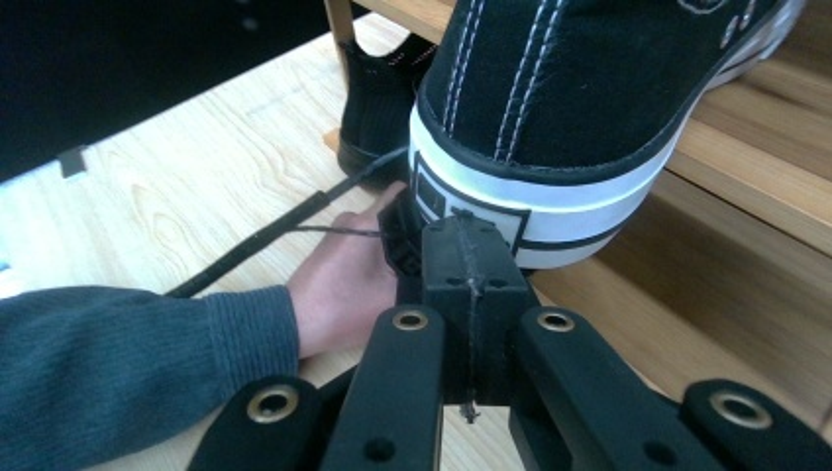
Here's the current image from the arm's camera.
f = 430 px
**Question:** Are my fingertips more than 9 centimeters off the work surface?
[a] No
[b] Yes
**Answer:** b

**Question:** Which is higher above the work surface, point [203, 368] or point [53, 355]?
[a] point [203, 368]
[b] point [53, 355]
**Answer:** b

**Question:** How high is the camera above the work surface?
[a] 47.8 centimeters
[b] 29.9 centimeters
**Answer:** b

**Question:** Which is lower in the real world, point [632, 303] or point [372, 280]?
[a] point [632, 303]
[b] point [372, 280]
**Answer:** a

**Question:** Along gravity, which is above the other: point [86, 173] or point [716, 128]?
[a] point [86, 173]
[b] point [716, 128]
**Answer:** b

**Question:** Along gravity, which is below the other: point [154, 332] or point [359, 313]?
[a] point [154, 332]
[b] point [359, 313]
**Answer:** b

